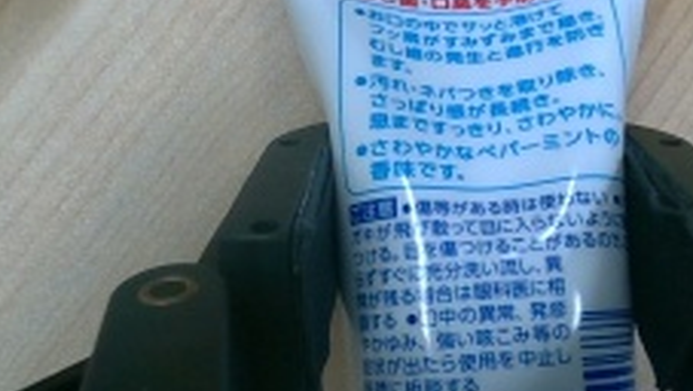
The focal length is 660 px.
Please report the distance between the lens and the spot at pixel 544,294. Round it. Say it as you would aloud.
=> eight centimetres
Please report the distance between the lens and the spot at pixel 422,245. Round it. Say it as you would aloud.
=> eight centimetres
Please report the distance between the lens and the spot at pixel 508,4. Round it. Say it as you would aloud.
=> nine centimetres
Please report the distance between the lens and the spot at pixel 587,126. Round it. Say it as you would aloud.
=> eight centimetres
Please report the distance between the lens and the spot at pixel 392,361. Round it. Say it as you would aloud.
=> eight centimetres
Please report the distance between the lens and the spot at pixel 178,294. Round it. Say it as you would aloud.
=> seven centimetres
